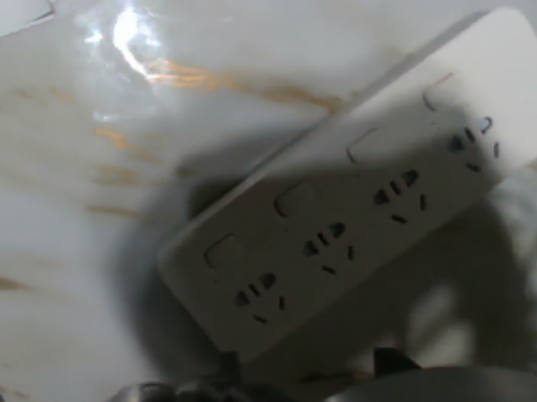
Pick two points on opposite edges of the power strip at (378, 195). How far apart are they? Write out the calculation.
Physical size ≈ 7.4 cm
Endpoints: (326, 123), (412, 243)
Size in the image = √((412 - 326)² + (243 - 123)²) = 148 px
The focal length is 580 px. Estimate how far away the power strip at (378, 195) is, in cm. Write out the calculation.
Depth = focal length × physical size / size in the image = 580 × 7.4 / 148 = 29.0 cm
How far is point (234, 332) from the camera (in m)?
0.295
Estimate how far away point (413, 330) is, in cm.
33.1
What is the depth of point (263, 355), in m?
0.328
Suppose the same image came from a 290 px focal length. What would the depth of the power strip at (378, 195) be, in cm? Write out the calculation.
Depth = focal length × physical size / size in the image = 290 × 7.4 / 148 = 14.5 cm
